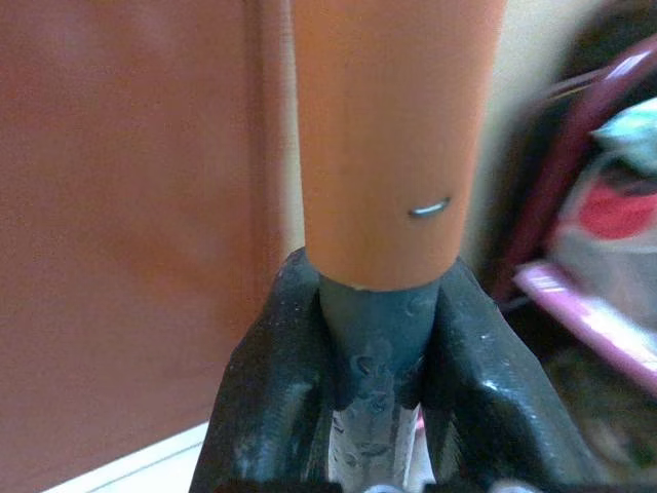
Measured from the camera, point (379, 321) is 63 millimetres away.
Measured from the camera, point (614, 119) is 640 millimetres away.
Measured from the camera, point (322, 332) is 69 millimetres away.
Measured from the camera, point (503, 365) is 60 millimetres away.
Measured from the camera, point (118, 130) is 439 millimetres away.
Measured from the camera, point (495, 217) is 834 millimetres away.
